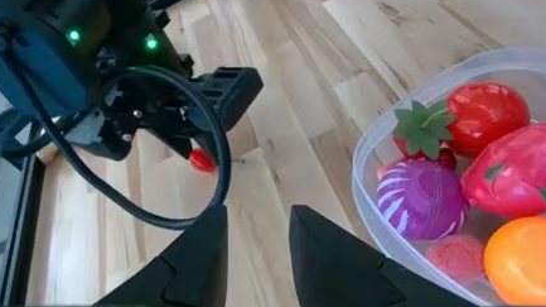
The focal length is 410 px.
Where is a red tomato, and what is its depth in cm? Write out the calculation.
Position in the image: (487, 105)
Edges: (450, 132), (516, 91)
Size in pixels = √((516 − 450)² + (132 − 91)²) = 78 px
Actual size ≈ 5.0 cm
Depth = focal length × actual size / size in pixels = 410 × 5.0 / 78 = 26.3 cm
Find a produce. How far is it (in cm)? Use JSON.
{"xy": [541, 166], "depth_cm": 20.3}
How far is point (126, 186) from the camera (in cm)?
43.6
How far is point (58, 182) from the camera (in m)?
0.496
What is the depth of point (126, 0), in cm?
24.0
